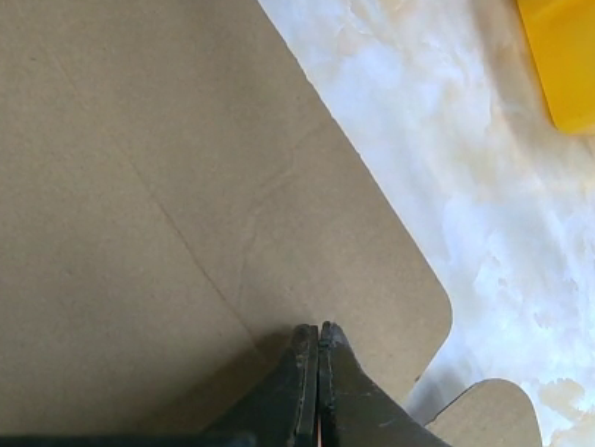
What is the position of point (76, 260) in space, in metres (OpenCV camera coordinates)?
(-0.048, 0.008, 0.127)

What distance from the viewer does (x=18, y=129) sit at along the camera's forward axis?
0.128 m

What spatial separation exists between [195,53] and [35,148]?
51mm

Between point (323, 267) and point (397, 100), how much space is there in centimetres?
7.7

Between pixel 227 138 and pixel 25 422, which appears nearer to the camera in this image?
pixel 25 422

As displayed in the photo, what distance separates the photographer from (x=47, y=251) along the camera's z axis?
0.407ft

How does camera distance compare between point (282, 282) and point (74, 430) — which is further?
point (282, 282)

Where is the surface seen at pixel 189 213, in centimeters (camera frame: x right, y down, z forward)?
(-2.7, -0.2, 14.4)

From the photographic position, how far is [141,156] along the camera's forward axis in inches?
5.58

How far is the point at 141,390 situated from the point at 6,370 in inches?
1.09

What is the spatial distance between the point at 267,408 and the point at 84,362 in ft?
0.173

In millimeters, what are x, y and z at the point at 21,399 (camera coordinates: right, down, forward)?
(-55, 35, 113)

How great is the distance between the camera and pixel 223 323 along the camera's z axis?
141 mm

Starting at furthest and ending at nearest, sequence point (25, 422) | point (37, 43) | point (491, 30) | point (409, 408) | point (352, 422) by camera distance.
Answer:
1. point (491, 30)
2. point (409, 408)
3. point (37, 43)
4. point (25, 422)
5. point (352, 422)

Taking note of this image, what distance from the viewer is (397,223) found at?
17.8 centimetres

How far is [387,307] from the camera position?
0.549ft

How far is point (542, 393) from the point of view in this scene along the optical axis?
205 millimetres

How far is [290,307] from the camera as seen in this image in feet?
0.498

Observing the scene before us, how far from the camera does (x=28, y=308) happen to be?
0.119 metres

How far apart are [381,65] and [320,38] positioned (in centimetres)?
2.6

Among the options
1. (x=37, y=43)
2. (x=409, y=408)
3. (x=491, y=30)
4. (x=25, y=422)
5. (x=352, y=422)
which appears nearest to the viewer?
(x=352, y=422)

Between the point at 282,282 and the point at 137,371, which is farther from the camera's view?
the point at 282,282
